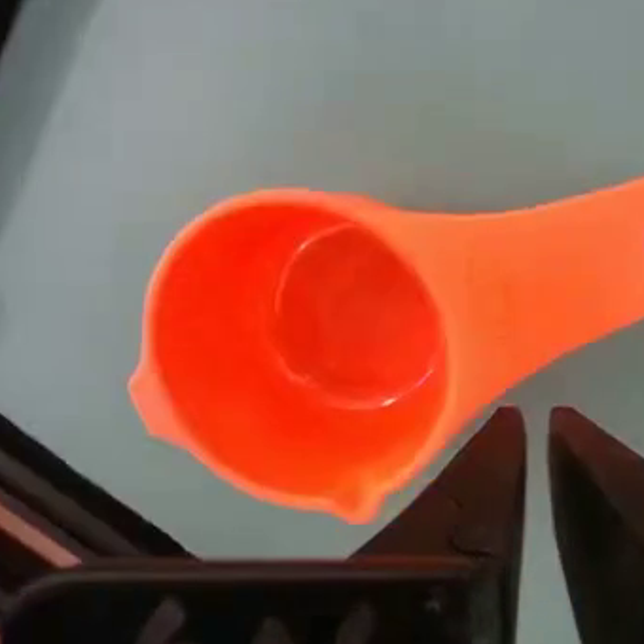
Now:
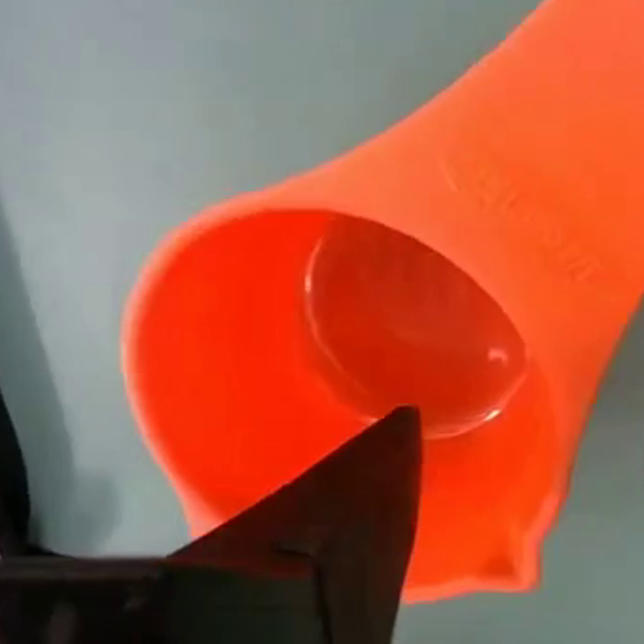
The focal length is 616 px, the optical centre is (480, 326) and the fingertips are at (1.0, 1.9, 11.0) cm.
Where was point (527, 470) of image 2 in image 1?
[396, 447]
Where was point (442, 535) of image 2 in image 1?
[313, 466]
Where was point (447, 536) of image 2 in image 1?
[321, 467]
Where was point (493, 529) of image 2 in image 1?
[353, 476]
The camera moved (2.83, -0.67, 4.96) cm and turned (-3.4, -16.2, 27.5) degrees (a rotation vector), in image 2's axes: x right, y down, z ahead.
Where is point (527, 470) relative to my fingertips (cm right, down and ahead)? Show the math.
In image 1: (396, 447)
Lens distortion: small
With the camera's turn undone = (396, 447) rotated by (3.4, 16.2, -27.5) degrees = (622, 396)
Disparity in x = 622 - 527 = 95 px
Pixels from centre = 622 - 480 = 142 px
Depth = (focal length × move right - pixels from centre × move ahead) / disparity = (616 × 2.83 - 142 × 4.96) / 95 = (1743.28 - 704.32) / 95 = 1038.96 / 95 = 10.9 cm
Right of the camera = (x - centre x) × depth / focal length = (527 - 480) × 10.9 / 616 = 0.8 cm
Down from the camera = (y - centre y) × depth / focal length = (470 - 326) × 10.9 / 616 = 2.5 cm
From the fingertips = (right, down, depth) - fingertips = (0.8, 2.5, 10.9) - (1.0, 1.9, 11.0) = (-0.2, 0.6, -0.1) cm
Between the fingers? yes
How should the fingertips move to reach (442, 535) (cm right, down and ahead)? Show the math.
In image 1: (313, 466)
Lens distortion: small
With the camera's turn undone = (313, 466) rotated by (3.4, 16.2, -27.5) degrees = (557, 445)
Disparity in x = 557 - 442 = 115 px
Pixels from centre = 557 - 480 = 77 px
Depth = (focal length × move right - pixels from centre × move ahead) / disparity = (616 × 2.83 - 77 × 4.96) / 115 = (1743.28 - 381.92) / 115 = 1361.36 / 115 = 11.8 cm
Right of the camera = (x - centre x) × depth / focal length = (442 - 480) × 11.8 / 616 = -0.7 cm
Down from the camera = (y - centre y) × depth / focal length = (535 - 326) × 11.8 / 616 = 4.0 cm
From the fingertips = (right, down, depth) - fingertips = (-0.7, 4.0, 11.8) - (1.0, 1.9, 11.0) = (-1.7, 2.1, 0.8) cm
Between the fingers? no
